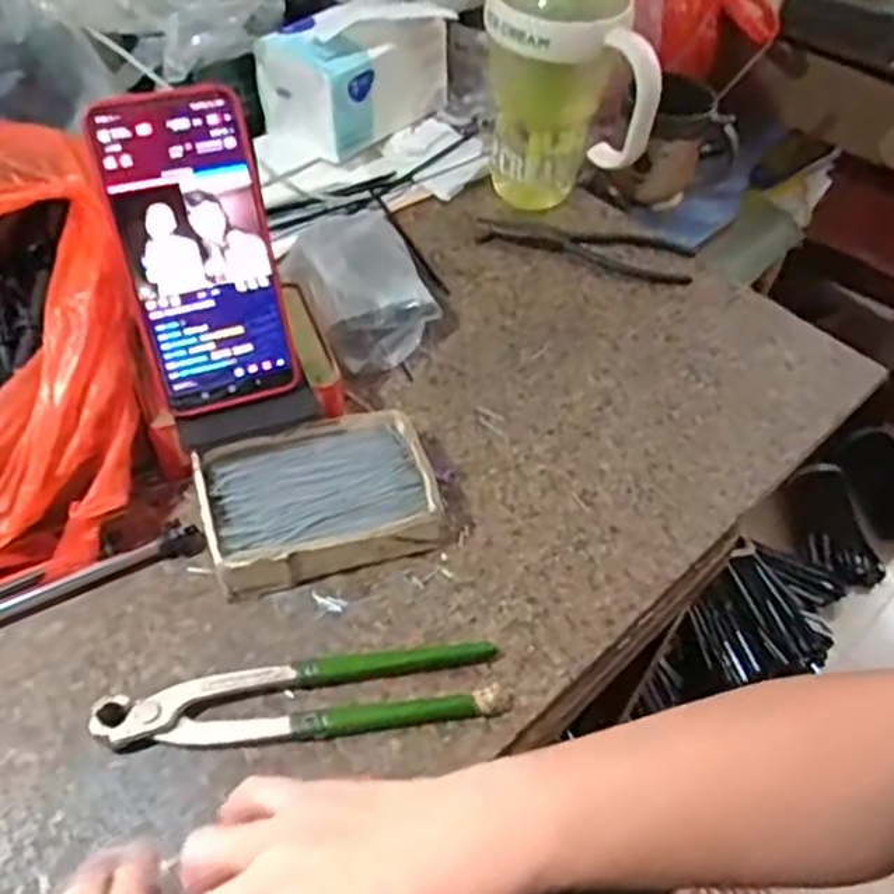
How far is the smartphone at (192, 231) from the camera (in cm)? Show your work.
Edge pixels: (156, 92), (246, 404)
Actual size across the view ≈ 17.3 cm
Size in pixels = √((246 - 156)² + (404 - 92)²) = 325 px
Focal length ≈ 830 px
Depth = focal length · actual size / size in pixels = 830 · 17.3 / 325 = 44.2 cm
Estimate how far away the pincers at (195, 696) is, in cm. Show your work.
Edge pixels: (91, 714), (498, 656)
Actual size across the view ≈ 20.9 cm
Size in pixels = √((498 - 91)² + (714 - 656)²) = 411 px
Depth = focal length · actual size / size in pixels = 830 · 20.9 / 411 = 42.2 cm
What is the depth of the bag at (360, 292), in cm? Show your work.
Edge pixels: (312, 223), (404, 362)
Actual size across the view ≈ 11.9 cm
Size in pixels = √((404 - 312)² + (362 - 223)²) = 167 px
Depth = focal length · actual size / size in pixels = 830 · 11.9 / 167 = 59.1 cm
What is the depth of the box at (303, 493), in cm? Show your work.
Edge pixels: (203, 532), (436, 474)
Actual size across the view ≈ 14.0 cm
Size in pixels = √((436 - 203)² + (532 - 474)²) = 240 px
Depth = focal length · actual size / size in pixels = 830 · 14.0 / 240 = 48.4 cm
